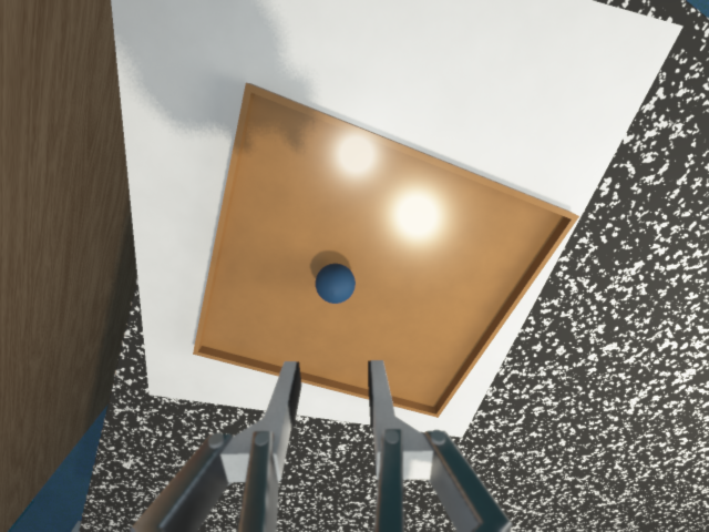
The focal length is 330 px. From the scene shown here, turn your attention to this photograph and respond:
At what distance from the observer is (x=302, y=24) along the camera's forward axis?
25.4cm

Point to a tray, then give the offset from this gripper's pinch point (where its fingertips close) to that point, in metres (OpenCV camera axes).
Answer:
(397, 242), offset (0.051, -0.072, 0.183)

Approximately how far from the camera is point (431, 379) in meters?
0.417

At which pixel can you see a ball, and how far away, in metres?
(335, 283), 0.311 metres

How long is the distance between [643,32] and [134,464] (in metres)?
0.765

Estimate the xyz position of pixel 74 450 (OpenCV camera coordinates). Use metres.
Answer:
(-1.436, 0.947, 1.717)

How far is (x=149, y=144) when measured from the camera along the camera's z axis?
293mm

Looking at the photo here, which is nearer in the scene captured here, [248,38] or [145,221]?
[248,38]

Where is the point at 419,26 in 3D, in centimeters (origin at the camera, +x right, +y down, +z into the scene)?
(4.9, -18.3, 25.5)

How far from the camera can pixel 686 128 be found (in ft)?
0.950

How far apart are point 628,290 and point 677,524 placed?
0.544 meters

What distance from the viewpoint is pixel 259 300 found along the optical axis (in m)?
0.363

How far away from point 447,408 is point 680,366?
0.953ft

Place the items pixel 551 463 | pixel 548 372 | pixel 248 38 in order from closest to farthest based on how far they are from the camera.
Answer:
pixel 248 38, pixel 548 372, pixel 551 463

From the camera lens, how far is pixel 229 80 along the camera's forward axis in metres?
0.271

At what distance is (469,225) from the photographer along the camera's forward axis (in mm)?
325

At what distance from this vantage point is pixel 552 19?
9.99 inches

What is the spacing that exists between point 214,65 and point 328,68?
3.57 inches

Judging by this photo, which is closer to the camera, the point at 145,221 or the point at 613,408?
the point at 145,221
